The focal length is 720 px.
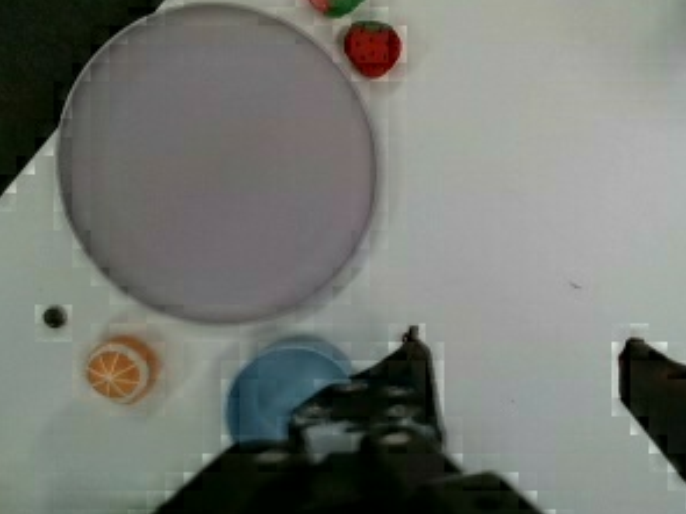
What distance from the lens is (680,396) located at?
5.82 inches

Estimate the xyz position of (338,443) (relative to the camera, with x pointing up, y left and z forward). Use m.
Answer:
(-0.029, 0.001, 0.112)

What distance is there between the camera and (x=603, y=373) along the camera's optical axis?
0.543 meters

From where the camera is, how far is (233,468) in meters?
0.103

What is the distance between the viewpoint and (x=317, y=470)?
11.0cm

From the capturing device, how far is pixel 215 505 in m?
0.094

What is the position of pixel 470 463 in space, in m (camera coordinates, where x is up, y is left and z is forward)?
(-0.159, -0.098, 0.548)

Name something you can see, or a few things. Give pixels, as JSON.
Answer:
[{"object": "orange slice", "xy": [122, 368]}]

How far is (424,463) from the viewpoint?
0.335 feet

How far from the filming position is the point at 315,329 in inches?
21.76

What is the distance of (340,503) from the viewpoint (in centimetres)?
10.4
